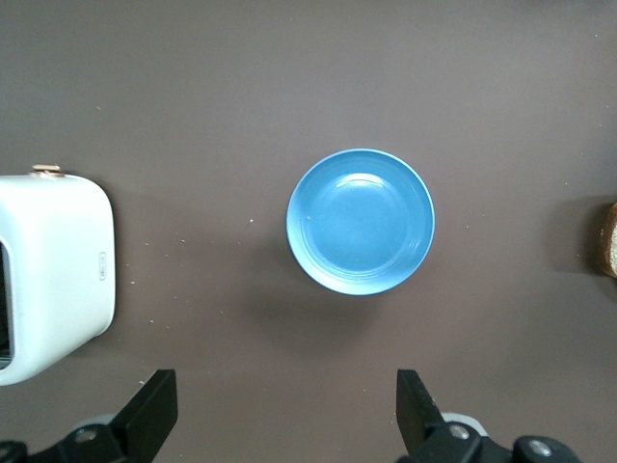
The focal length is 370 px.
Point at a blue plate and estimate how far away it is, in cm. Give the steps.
Position in the image: (361, 214)
Endpoints: (308, 274), (413, 169)
Size in pixels = √((413 - 308)² + (274 - 169)²) = 148 px
True size ≈ 19.8 cm
Depth = focal length × true size / size in pixels = 370 × 19.8 / 148 = 49.5 cm
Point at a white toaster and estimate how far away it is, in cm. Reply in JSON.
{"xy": [56, 219], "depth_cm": 41.0}
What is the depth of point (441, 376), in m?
0.561
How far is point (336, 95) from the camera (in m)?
0.500
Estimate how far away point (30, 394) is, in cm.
57.6
